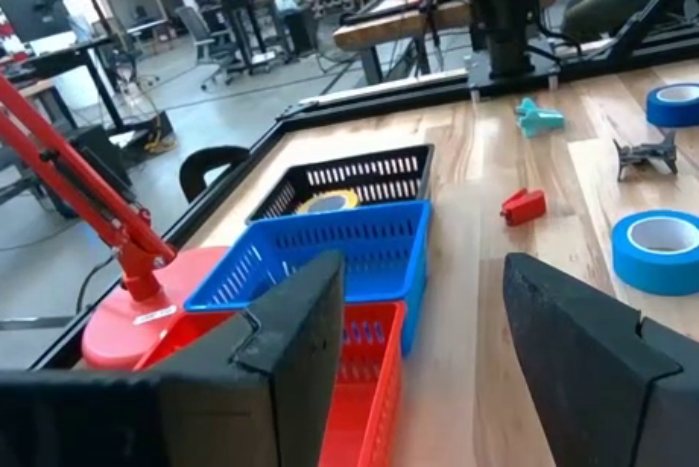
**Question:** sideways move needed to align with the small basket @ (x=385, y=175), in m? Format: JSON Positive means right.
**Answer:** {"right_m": -0.010}

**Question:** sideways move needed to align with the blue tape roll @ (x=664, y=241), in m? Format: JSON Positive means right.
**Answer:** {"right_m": 0.178}

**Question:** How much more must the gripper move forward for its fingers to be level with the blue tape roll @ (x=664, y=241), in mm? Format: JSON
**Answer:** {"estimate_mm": 203}

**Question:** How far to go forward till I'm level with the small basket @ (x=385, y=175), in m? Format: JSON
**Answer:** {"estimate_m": 0.371}

